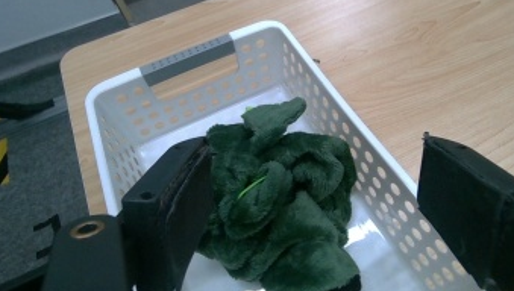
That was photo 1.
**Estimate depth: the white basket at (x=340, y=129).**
0.245 m.

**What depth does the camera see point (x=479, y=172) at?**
0.072 m.

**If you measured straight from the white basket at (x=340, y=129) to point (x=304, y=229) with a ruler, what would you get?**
0.082 m.

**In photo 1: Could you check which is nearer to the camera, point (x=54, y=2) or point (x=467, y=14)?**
Point (x=467, y=14).

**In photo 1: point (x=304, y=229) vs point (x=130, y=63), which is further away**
Point (x=130, y=63).

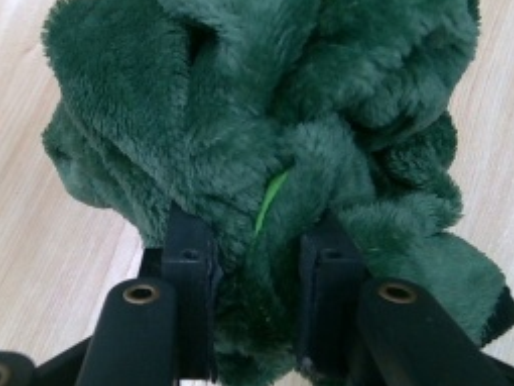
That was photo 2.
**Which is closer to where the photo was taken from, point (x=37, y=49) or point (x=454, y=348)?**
Point (x=454, y=348).

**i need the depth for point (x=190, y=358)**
0.077 m.

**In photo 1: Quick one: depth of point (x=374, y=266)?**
0.238 m.

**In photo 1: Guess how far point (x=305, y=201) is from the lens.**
0.217 m.

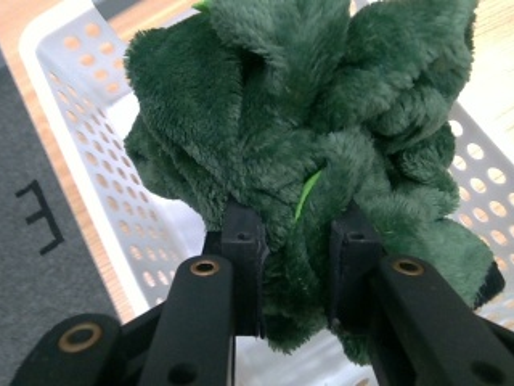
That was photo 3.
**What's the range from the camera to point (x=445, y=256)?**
0.093 m.

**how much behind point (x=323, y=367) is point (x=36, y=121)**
0.059 m.

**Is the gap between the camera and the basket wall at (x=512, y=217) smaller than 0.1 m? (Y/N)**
N.

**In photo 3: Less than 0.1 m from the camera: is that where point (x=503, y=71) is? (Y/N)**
N.

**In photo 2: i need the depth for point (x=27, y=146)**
0.243 m.

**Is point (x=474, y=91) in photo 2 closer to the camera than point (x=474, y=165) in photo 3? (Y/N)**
N.

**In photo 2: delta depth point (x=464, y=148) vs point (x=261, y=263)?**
0.160 m.

